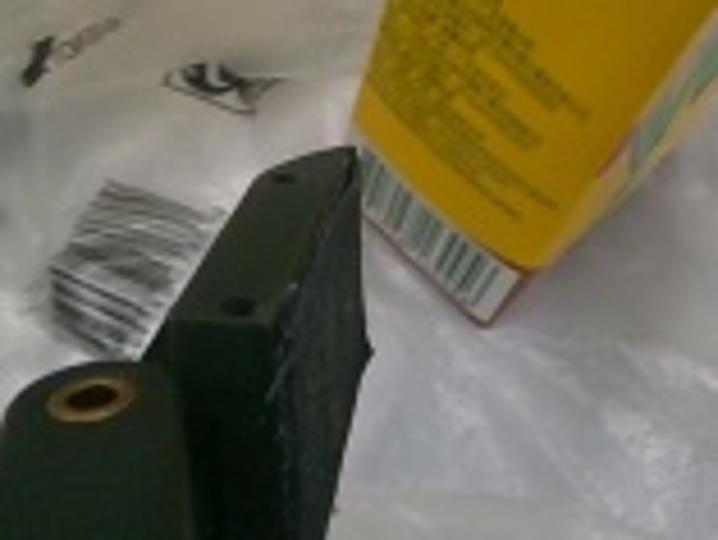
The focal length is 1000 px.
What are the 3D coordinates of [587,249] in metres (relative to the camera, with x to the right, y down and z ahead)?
(0.045, -0.004, 0.192)

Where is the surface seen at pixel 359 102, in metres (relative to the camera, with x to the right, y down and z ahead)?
(0.000, -0.027, 0.162)

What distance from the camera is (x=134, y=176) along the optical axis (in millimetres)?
185

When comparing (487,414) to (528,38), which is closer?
(528,38)

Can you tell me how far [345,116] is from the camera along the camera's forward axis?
19.6 cm

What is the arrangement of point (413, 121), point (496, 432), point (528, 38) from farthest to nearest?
1. point (496, 432)
2. point (413, 121)
3. point (528, 38)

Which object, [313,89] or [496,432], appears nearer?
[496,432]

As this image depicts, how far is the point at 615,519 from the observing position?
0.170 meters

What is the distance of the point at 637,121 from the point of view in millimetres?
124

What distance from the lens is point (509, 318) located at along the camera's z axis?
18.3cm

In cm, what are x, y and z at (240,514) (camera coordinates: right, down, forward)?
(-0.9, 1.8, 7.8)

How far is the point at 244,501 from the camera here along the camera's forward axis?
78 mm

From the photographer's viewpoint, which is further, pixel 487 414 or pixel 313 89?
pixel 313 89

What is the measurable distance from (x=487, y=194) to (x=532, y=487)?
0.053 m

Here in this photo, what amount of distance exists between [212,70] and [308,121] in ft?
0.069

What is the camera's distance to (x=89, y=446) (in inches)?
2.69

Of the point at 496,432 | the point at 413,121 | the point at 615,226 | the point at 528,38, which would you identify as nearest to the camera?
the point at 528,38

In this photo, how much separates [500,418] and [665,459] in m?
0.031

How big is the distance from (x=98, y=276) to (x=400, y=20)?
2.80 inches

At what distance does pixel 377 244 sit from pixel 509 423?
40mm

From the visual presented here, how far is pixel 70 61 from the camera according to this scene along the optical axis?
0.191 meters

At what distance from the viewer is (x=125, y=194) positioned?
0.183 m

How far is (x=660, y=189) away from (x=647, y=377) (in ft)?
0.135
